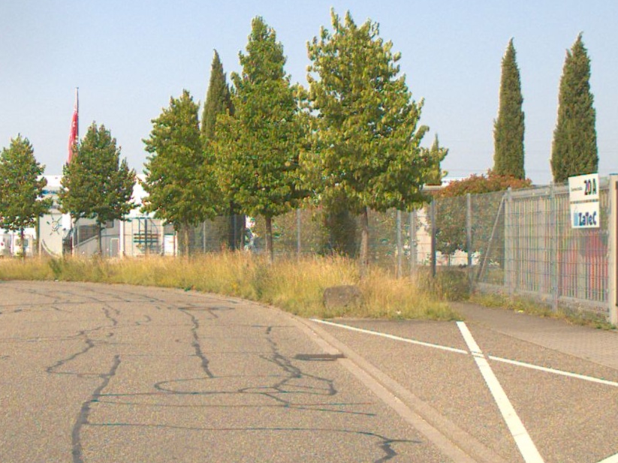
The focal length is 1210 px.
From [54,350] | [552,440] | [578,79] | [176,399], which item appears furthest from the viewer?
[578,79]

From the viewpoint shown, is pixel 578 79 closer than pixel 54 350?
No

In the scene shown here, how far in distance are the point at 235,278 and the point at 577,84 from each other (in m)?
17.0

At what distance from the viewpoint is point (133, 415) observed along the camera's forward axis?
10.2 m

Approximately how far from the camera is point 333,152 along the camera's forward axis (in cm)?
2235

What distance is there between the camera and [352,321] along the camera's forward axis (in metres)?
20.4

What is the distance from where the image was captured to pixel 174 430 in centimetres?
955

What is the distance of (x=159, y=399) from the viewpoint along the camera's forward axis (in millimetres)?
11283

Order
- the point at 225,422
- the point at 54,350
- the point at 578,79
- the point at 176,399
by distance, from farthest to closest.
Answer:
the point at 578,79 → the point at 54,350 → the point at 176,399 → the point at 225,422

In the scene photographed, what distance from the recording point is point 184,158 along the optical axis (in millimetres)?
37654

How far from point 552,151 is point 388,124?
20.5 metres

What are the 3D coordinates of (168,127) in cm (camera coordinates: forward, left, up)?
(3808, 442, 314)

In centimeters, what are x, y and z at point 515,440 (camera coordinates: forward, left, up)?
(908, -151, -146)

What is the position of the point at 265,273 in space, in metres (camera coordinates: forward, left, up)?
(27.12, 0.98, -0.89)

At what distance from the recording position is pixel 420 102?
76.3 ft

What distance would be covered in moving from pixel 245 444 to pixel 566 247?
12299 mm

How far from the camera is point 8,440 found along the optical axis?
29.2 ft

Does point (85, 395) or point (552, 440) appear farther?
point (85, 395)

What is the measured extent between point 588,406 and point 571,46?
111ft

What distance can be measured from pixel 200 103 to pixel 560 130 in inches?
496

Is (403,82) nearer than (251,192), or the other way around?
(403,82)

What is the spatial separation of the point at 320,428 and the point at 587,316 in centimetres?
1008

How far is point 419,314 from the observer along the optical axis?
20.7 m
